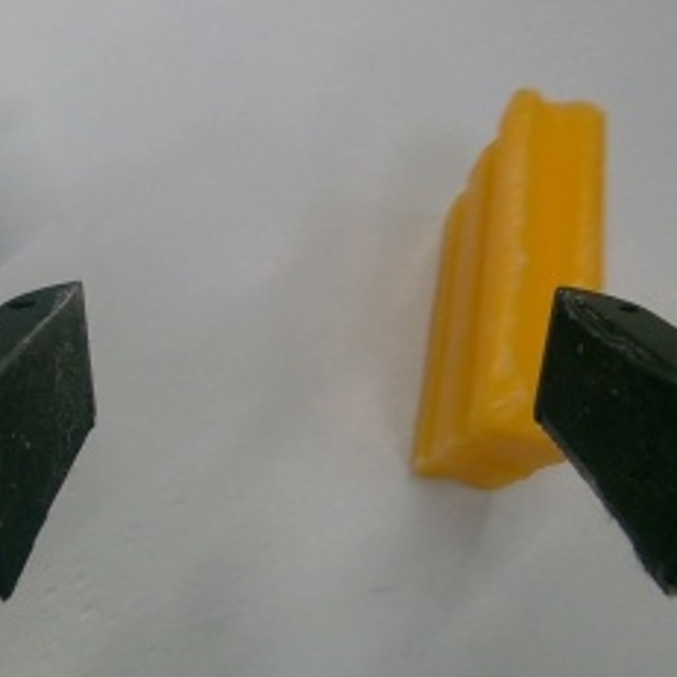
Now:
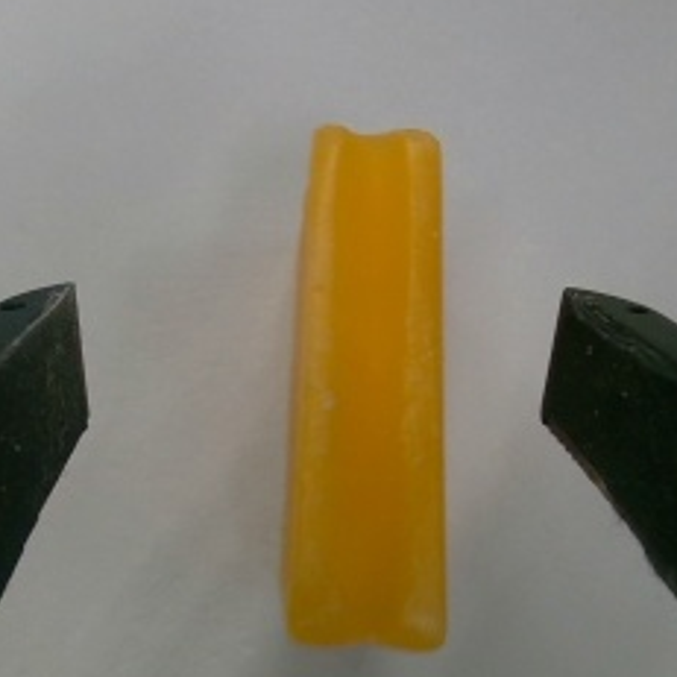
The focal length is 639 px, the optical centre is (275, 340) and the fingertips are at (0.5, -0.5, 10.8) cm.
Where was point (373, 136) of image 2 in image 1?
[558, 103]
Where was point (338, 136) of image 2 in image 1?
[531, 100]
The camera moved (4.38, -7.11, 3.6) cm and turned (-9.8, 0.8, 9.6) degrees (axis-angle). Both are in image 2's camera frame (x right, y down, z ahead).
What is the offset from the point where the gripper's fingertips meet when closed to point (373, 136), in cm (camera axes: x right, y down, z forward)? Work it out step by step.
Same point in image 1: (558, 103)
Lens distortion: small
Corrected for the turn = (558, 103) rotated by (9.8, -0.8, -9.6) degrees = (516, -78)
Disparity in y = -78 − 136 = -214 px
Pixels from centre = -78 − 340 = -418 px
Depth = (focal length × move down − pixels from centre × move ahead) ÷ disparity = (639 × (-7.11) − (-418) × 3.6) ÷ (-214) = (-4543.29 − (-1504.8)) ÷ (-214) = -3038.49 ÷ (-214) = 14.2 cm
Right of the camera = (x − centre x) × depth ÷ focal length = (373 − 275) × 14.2 ÷ 639 = 2.2 cm
Down from the camera = (y − centre y) × depth ÷ focal length = (136 − 340) × 14.2 ÷ 639 = -4.5 cm
Offset = (right, down, depth) − fingertips = (2.2, -4.5, 14.2) − (0.5, -0.5, 10.8) = (1.7, -4.0, 3.4) cm
Would closing now pinch that exact spot? no
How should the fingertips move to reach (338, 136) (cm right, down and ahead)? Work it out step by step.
Same point in image 1: (531, 100)
Lens distortion: small
Corrected for the turn = (531, 100) rotated by (9.8, -0.8, -9.6) degrees = (487, -76)
Disparity in y = -76 − 136 = -212 px
Pixels from centre = -76 − 340 = -416 px
Depth = (focal length × move down − pixels from centre × move ahead) ÷ disparity = (639 × (-7.11) − (-416) × 3.6) ÷ (-212) = (-4543.29 − (-1497.6)) ÷ (-212) = -3045.69 ÷ (-212) = 14.4 cm
Right of the camera = (x − centre x) × depth ÷ focal length = (338 − 275) × 14.4 ÷ 639 = 1.4 cm
Down from the camera = (y − centre y) × depth ÷ focal length = (136 − 340) × 14.4 ÷ 639 = -4.6 cm
Offset = (right, down, depth) − fingertips = (1.4, -4.6, 14.4) − (0.5, -0.5, 10.8) = (0.9, -4.1, 3.6) cm
Would closing now pinch that exact spot? no
